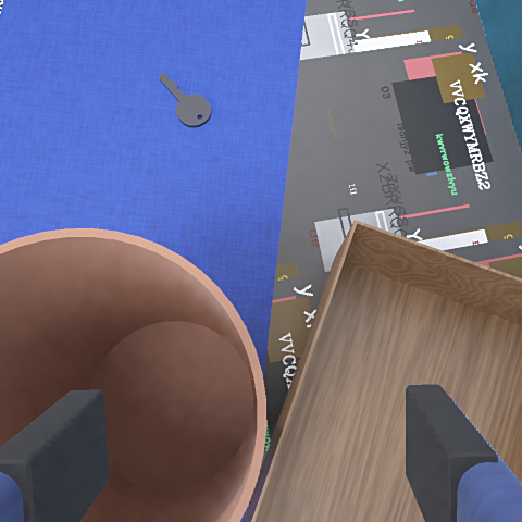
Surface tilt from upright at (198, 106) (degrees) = 90 degrees
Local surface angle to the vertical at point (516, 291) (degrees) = 0 degrees
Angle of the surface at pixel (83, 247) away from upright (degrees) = 0 degrees
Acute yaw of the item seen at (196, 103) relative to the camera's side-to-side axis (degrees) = 59 degrees
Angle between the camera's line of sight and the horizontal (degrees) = 77 degrees
